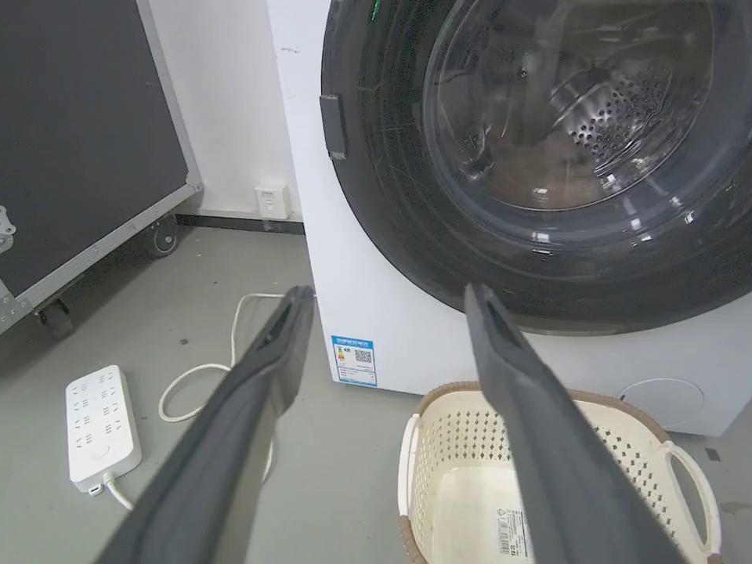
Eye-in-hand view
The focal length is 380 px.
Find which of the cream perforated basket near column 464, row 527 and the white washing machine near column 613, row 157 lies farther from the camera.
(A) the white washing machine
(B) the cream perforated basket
(B) the cream perforated basket
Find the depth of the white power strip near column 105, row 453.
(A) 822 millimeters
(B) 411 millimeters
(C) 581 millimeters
(C) 581 millimeters
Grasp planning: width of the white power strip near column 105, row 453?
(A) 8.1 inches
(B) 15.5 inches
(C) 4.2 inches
(C) 4.2 inches
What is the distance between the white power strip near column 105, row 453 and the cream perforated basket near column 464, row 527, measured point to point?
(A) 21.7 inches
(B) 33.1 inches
(A) 21.7 inches
